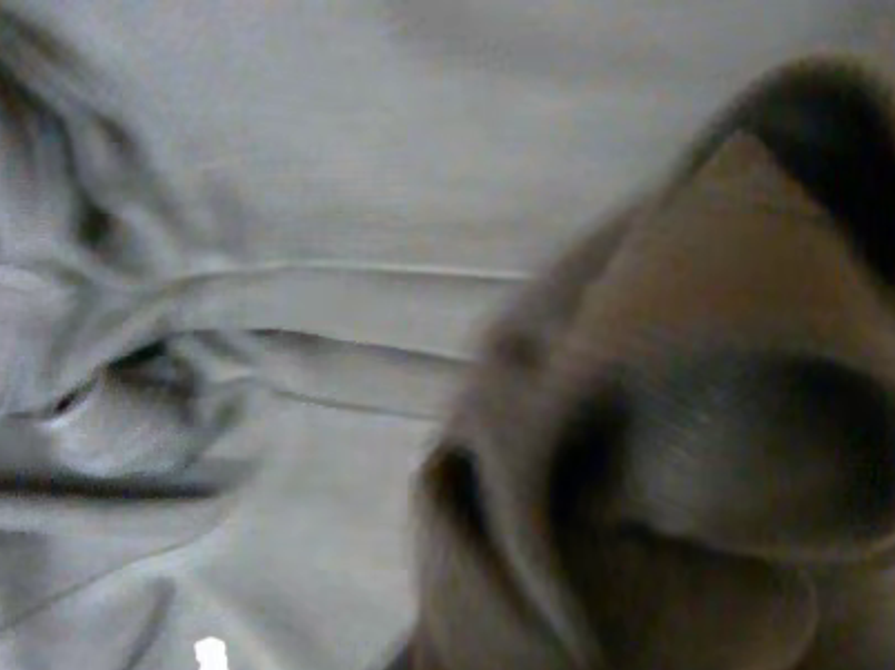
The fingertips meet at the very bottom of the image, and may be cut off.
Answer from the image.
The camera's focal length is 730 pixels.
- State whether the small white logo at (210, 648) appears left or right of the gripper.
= left
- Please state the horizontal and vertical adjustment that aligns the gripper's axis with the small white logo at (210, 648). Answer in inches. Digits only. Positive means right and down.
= (-4.3, 4.0)
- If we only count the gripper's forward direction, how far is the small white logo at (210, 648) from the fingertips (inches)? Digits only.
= 4.2
